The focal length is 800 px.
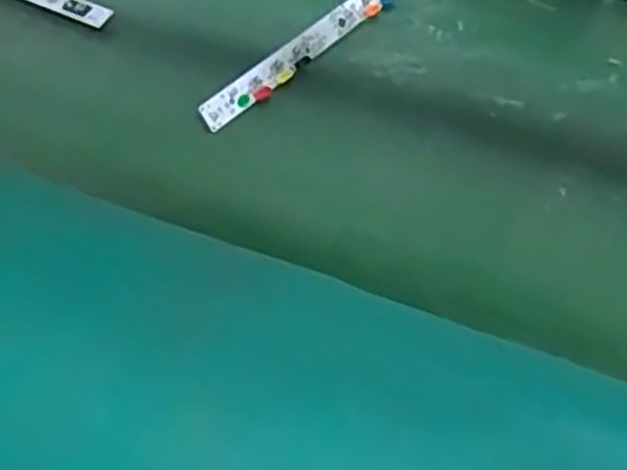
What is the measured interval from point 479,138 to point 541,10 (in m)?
0.177

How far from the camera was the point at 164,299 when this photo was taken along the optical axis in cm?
45.3

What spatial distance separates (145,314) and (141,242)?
45 millimetres

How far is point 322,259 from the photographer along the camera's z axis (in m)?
0.508

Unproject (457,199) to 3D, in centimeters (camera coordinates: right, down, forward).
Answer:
(9.7, -2.4, 53.7)

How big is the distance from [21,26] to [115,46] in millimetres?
87

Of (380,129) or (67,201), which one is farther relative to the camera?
(380,129)

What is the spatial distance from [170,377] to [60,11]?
1.238 ft

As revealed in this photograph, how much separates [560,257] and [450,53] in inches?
8.35

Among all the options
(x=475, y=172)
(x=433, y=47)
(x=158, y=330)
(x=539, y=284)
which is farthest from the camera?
(x=433, y=47)

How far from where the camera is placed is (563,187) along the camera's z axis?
0.541 m

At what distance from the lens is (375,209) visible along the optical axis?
1.747 ft

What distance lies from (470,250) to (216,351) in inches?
7.01

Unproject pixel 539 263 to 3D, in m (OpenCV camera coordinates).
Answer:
(0.143, 0.018, 0.507)

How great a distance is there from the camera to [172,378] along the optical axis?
43.8 cm

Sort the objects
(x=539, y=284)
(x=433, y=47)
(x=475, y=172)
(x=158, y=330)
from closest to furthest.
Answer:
(x=158, y=330) → (x=539, y=284) → (x=475, y=172) → (x=433, y=47)

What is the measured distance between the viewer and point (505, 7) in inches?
26.82

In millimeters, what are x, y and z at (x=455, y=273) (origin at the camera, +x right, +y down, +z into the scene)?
(90, 24, 506)

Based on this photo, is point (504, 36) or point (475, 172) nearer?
point (475, 172)

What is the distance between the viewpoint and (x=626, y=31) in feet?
2.165

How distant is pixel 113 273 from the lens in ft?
1.506

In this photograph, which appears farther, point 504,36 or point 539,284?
point 504,36

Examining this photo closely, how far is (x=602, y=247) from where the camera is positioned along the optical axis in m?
0.510
